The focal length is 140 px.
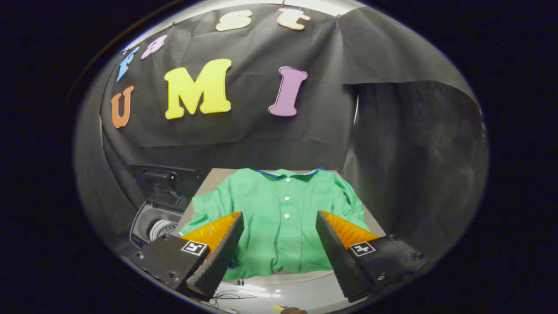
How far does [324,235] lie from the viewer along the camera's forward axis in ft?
0.346

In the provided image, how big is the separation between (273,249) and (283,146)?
616 mm

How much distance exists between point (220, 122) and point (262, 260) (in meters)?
0.641

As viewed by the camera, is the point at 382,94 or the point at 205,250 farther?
the point at 382,94

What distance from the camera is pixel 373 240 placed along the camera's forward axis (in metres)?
0.065

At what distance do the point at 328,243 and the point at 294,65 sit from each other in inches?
28.46

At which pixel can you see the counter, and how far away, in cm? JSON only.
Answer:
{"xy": [209, 179], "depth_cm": 33.4}

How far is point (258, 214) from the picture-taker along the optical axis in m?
0.202

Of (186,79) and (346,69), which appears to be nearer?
(186,79)

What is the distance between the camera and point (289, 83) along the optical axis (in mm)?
564

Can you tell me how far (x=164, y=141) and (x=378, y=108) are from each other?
1.089 meters

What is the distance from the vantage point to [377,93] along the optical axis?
444mm

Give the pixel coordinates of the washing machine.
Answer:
(159, 218)

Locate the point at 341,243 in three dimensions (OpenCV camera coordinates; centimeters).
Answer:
(4.2, 6.9, 7.5)

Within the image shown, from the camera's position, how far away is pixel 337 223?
0.112 m

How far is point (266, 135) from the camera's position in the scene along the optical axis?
68.2 cm

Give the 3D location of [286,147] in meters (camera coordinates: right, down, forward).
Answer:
(0.016, -0.065, 0.728)

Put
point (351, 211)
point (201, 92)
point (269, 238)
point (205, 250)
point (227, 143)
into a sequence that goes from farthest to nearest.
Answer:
point (227, 143), point (201, 92), point (351, 211), point (269, 238), point (205, 250)

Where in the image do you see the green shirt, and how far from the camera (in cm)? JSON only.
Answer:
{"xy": [279, 218], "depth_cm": 19.4}

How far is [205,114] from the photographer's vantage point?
0.559m
